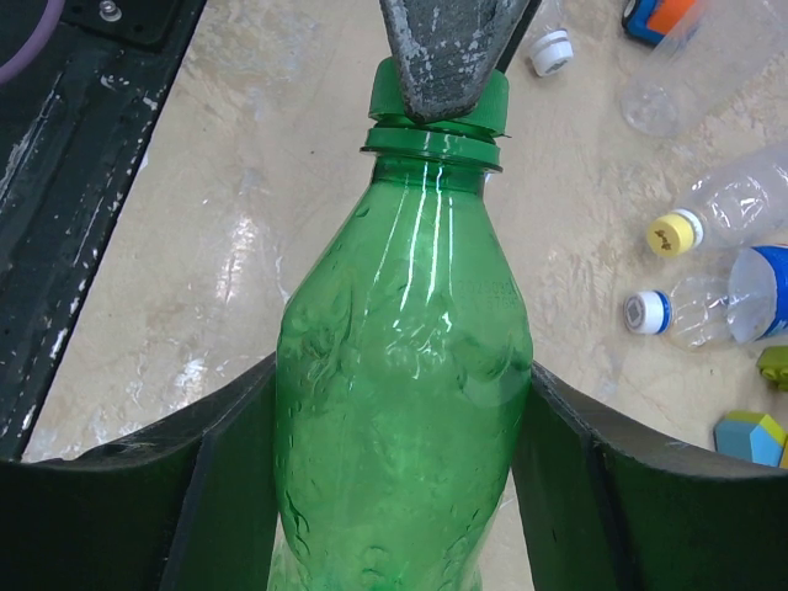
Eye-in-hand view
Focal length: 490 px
- Is the width of the yellow cap at column 675, row 233 smaller than 70 millimetres? Return JSON.
- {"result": true}
- So if the white cap at column 643, row 310 were to go to where the yellow cap at column 675, row 233 is, what's that move in the camera's left/right, up/down and forward/back? Answer in millimetres. Use signs: + is right and down and forward. Return JSON.
- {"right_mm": 22, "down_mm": -53, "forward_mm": 0}
